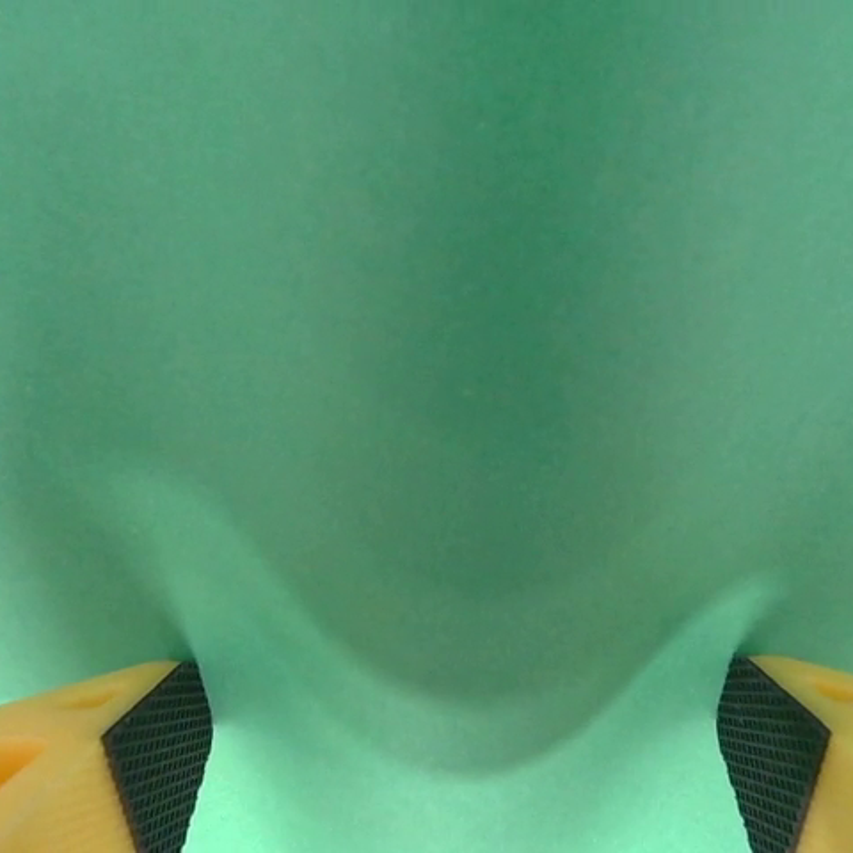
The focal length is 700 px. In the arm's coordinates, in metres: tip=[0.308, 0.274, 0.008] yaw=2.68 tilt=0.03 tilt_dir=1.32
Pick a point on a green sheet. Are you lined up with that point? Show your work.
Green sheet: pixel (454, 372)
Going straight down, the gripper lands at: (463, 692)
Error right in the picture ≈ 0.000 m
Error up in the picture ≈ 0.048 m
Picture right, in the arm's axes = (cos(yaw), sin(yaw)) = (cos(2.68), sin(2.68)) = (-0.895, 0.445)
Picture up, in the arm's axes = (-sin(yaw), cos(yaw)) = (-0.445, -0.895)
Move = error right · picture right + error up · picture up = 0.000 · (-0.895, 0.445) + 0.048 · (-0.445, -0.895) = (-0.021, -0.043) m
Target = tip + move = (0.308, 0.274) + (-0.021, -0.043) = (0.287, 0.231) m
Length of the move = √((-0.021)² + (-0.043)²) = 0.048 m
Lined up (within 0.02 m)? 0.048 ≥ 0.02, so no
